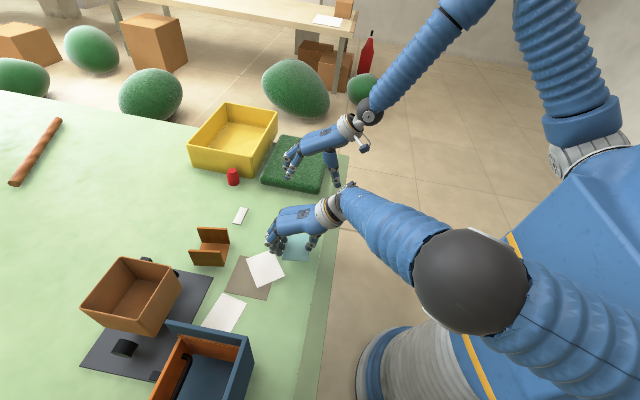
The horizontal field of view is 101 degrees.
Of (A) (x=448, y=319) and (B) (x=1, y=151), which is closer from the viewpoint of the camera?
(A) (x=448, y=319)

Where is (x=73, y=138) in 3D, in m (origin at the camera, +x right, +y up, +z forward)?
(-1.186, 0.296, 1.273)

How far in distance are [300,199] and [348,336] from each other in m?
0.919

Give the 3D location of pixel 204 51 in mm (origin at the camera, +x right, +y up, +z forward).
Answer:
(-1862, 2394, 4264)

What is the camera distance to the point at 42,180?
1.075 metres

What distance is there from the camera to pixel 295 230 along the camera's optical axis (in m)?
0.745

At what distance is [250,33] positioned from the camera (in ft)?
16.926

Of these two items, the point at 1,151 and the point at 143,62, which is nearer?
the point at 1,151

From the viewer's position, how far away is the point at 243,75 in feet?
12.516

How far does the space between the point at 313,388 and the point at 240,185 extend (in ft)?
2.683

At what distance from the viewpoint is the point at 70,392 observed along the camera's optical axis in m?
0.640

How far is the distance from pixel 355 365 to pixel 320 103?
8.475 ft

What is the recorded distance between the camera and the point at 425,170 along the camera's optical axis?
274.7cm

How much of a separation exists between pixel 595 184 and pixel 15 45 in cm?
497.6

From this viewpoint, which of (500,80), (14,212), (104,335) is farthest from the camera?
(500,80)

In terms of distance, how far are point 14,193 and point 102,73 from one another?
3.262 metres

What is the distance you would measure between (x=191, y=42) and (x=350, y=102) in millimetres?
3031

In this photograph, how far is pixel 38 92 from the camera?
2676mm

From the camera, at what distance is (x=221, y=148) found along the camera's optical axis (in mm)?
1327

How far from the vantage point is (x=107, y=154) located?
1.224m

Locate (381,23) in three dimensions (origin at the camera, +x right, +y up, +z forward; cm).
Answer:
(128.4, 368.4, 552.1)

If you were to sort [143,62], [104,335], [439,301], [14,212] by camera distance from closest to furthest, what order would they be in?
1. [439,301]
2. [104,335]
3. [14,212]
4. [143,62]

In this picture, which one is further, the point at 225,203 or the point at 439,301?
the point at 225,203
